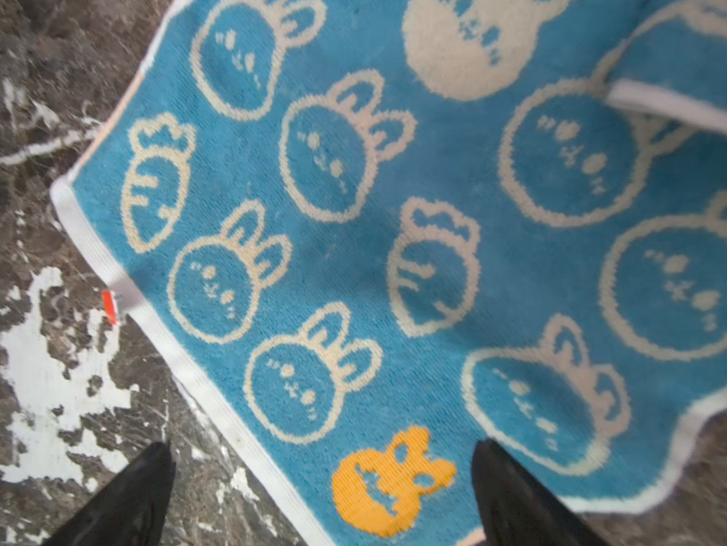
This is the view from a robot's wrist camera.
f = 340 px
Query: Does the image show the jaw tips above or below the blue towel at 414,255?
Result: below
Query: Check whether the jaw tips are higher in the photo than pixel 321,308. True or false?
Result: false
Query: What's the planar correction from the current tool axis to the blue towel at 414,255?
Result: 41 mm right; 27 mm up
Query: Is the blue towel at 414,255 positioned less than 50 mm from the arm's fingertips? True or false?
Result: false
